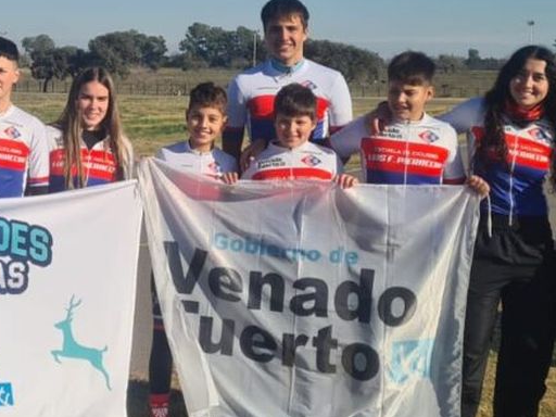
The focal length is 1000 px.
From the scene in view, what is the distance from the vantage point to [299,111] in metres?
5.21

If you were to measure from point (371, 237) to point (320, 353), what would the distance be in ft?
2.15

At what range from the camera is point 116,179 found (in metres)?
5.38

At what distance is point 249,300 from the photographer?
5.41 m

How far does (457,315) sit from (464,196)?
0.60 m

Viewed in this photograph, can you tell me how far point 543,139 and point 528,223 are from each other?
0.43 metres

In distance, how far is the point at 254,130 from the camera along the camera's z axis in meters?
5.67

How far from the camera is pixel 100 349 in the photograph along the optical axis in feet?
16.8

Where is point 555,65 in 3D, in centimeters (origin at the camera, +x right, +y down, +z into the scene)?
(137, -73, 532)

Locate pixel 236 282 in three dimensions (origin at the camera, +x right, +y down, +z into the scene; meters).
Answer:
(-0.23, 0.39, 5.39)

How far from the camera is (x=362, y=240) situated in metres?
5.36

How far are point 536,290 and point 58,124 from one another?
266 centimetres

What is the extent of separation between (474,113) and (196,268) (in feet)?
5.43

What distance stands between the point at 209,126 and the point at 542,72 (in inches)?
66.1

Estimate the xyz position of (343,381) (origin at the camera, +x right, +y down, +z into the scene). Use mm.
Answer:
(316, 878, 5381)

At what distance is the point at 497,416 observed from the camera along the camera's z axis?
5504mm

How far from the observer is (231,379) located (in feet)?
17.7

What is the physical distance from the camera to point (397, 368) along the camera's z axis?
5.37m
